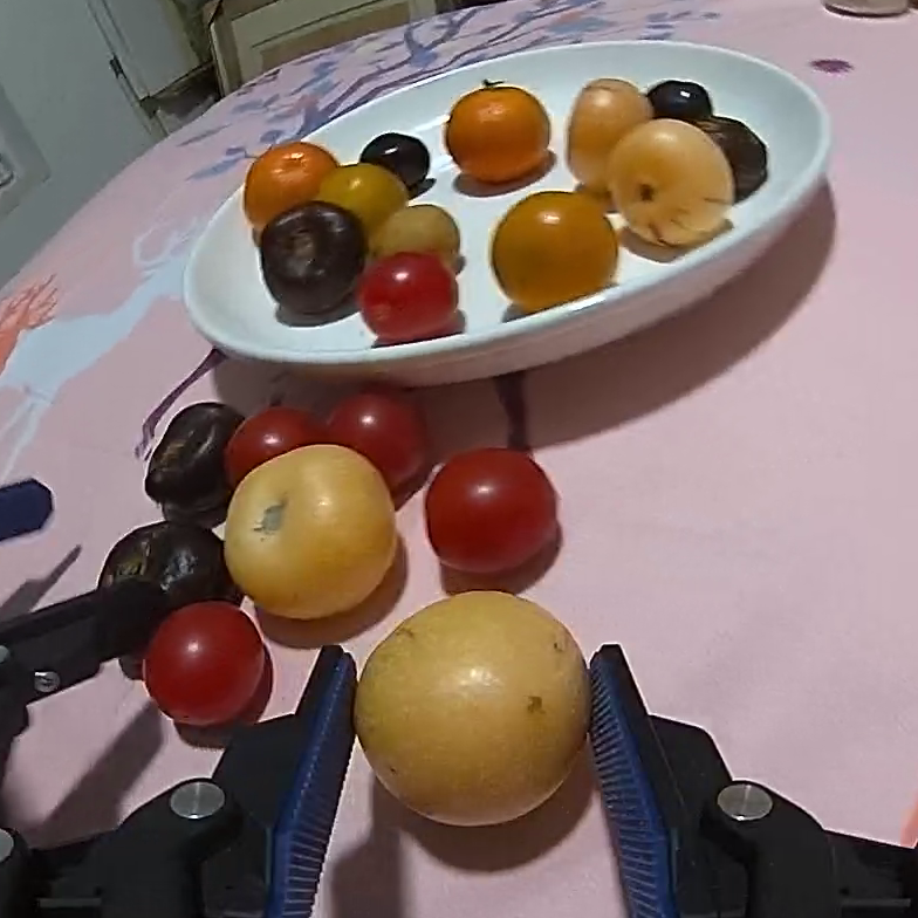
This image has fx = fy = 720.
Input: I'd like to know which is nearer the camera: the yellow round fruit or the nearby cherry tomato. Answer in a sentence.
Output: The closer one is the yellow round fruit.
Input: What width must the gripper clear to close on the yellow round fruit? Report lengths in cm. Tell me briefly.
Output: 3.8 cm
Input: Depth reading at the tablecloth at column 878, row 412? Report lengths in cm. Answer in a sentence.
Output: The tablecloth sits about 16.5 cm away.
